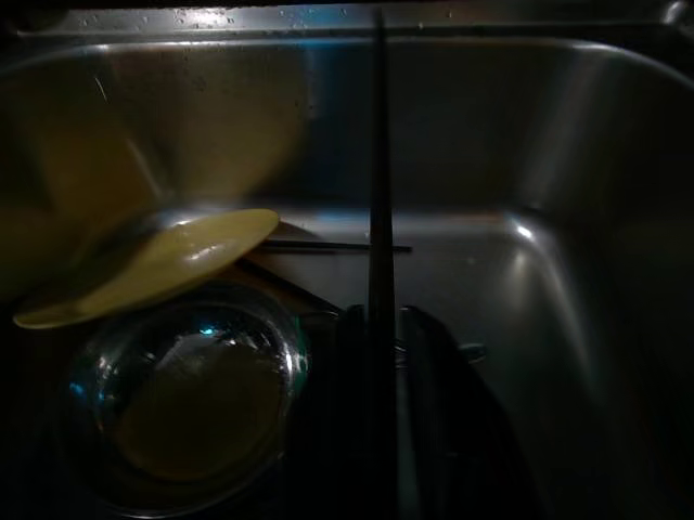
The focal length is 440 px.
Given the point at (294, 377) and the point at (117, 494), return the one closer to the camera.
a. the point at (294, 377)
b. the point at (117, 494)
b.

Along the viewing direction, how far away is the point at (27, 168)?
a. 17.1 centimetres
b. 116.0 centimetres
c. 61.3 centimetres
d. 32.4 centimetres
d.

How much farther from the camera is the point at (598, 164) than the point at (87, 439)?
a. 6.2 centimetres
b. 12.3 centimetres
c. 24.6 centimetres
a.

